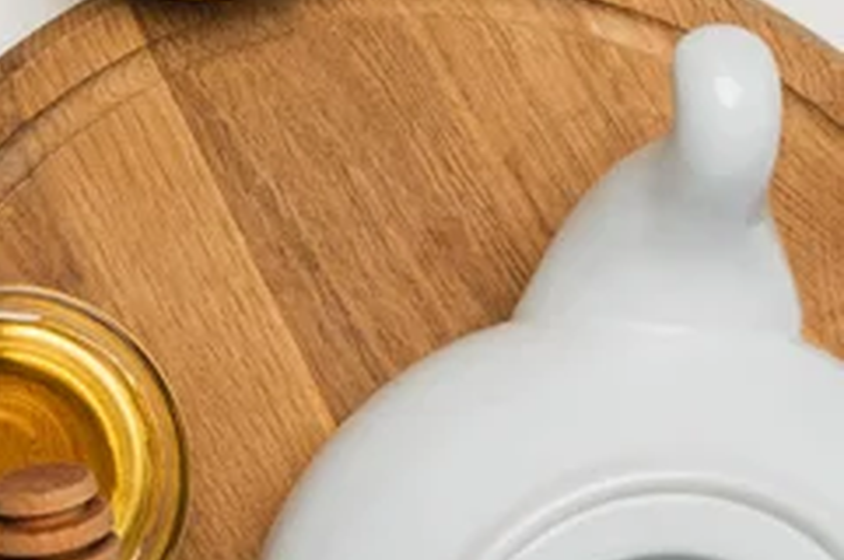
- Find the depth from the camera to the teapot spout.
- ~727 mm
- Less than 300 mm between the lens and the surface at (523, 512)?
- nope
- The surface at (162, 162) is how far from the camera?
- ~831 mm
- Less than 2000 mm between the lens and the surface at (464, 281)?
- yep
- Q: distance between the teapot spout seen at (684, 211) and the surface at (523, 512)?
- ~66 mm
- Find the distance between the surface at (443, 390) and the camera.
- ~750 mm
